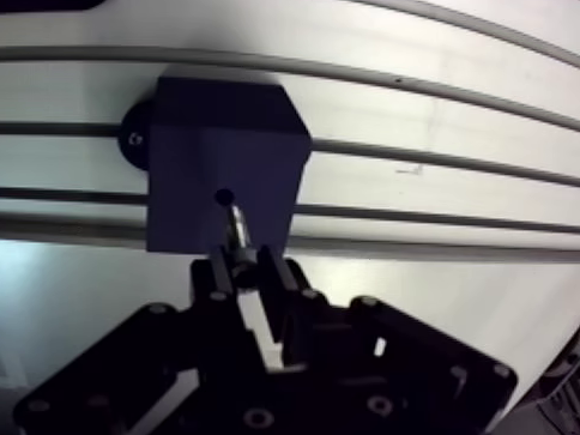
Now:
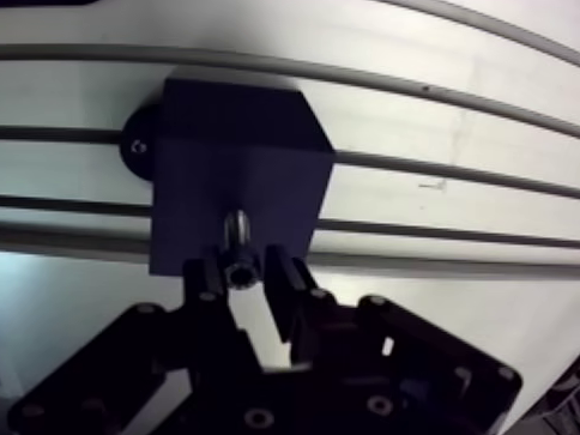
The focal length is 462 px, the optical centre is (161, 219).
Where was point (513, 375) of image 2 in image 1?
on the gripper
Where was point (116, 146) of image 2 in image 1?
[115, 139]
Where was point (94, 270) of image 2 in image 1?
[95, 256]
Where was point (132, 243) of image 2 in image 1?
[130, 231]
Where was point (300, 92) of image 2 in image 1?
[281, 87]
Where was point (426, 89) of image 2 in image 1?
[398, 80]
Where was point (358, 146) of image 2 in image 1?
[337, 135]
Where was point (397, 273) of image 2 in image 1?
[380, 256]
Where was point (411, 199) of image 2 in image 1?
[390, 184]
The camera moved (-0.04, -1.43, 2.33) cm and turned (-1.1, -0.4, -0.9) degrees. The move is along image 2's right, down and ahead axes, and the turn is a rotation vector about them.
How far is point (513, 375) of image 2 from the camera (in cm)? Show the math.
Match in image 1: it moves with the camera, so can't triangulate
Depth ≈ 8.8 cm
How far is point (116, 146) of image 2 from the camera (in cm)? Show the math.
Match in image 1: (115, 139)
Lens distortion: small
Corrected for the turn = (115, 139) rotated by (1.1, 0.4, 0.9) degrees = (119, 129)
Disparity in y = 129 - 146 = -17 px
Pixels from centre = 129 - 219 = -90 px
Depth = (focal length · move down - pixels from centre · move ahead) / disparity = (462 · (-1.43) - (-90) · 2.33) / (-17) = (-660.66 - (-209.7)) / (-17) = -450.96 / (-17) = 26.5 cm
